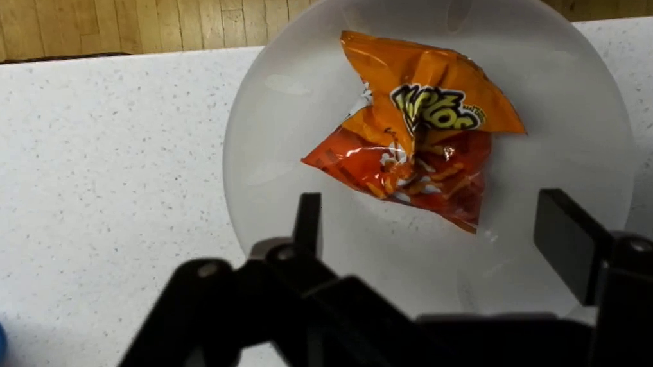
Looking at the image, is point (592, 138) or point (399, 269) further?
point (399, 269)

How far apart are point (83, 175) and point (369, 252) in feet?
0.748

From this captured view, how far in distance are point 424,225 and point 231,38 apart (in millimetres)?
1014

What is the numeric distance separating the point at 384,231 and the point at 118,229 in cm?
20.8

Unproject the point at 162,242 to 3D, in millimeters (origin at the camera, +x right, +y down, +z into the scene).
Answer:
(-126, 45, 369)

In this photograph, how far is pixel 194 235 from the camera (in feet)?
1.189

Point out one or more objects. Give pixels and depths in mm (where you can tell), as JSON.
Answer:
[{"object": "crinkled orange packet", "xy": [422, 122]}, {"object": "bowl", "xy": [278, 179], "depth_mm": 279}]

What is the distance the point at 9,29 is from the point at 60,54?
0.165 m

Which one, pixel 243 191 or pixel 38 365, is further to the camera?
pixel 38 365

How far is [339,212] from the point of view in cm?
32.5

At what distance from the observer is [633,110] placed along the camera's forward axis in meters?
0.282

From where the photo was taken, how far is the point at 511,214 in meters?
0.303

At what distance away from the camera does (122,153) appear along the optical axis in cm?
35.7

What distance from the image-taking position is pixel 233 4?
1.178 m

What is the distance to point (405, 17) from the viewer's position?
0.238 metres

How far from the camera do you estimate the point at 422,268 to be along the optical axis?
32.0 cm

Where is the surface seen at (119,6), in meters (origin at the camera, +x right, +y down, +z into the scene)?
(-0.544, -0.468, 1.234)

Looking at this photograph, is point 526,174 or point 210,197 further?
point 210,197
